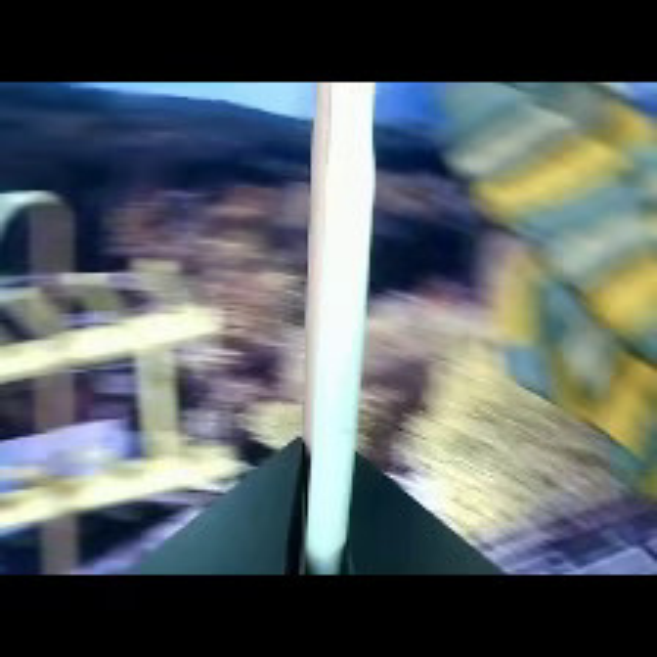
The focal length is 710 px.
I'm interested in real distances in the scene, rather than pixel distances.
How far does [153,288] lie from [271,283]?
0.261 feet

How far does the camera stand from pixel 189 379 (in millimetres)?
459

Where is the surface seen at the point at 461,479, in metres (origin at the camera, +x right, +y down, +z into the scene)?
(0.096, 0.085, 0.433)

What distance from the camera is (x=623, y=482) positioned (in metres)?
0.426

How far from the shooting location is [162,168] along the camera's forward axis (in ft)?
1.644

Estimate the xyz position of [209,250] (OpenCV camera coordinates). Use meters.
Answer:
(-0.066, -0.062, 0.484)

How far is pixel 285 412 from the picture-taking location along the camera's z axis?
1.473 ft

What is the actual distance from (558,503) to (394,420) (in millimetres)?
109

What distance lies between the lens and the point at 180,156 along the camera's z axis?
19.82 inches

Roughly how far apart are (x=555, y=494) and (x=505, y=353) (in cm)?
9.3

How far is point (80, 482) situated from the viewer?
441 millimetres

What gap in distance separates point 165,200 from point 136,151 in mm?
46

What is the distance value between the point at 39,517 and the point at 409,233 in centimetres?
30.4

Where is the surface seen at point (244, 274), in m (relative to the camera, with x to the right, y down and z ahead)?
(-0.042, -0.045, 0.479)

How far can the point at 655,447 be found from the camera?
1.410 ft

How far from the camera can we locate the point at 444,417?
44.9cm

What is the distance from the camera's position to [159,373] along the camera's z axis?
0.461m

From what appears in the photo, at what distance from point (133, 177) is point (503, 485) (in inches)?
12.77
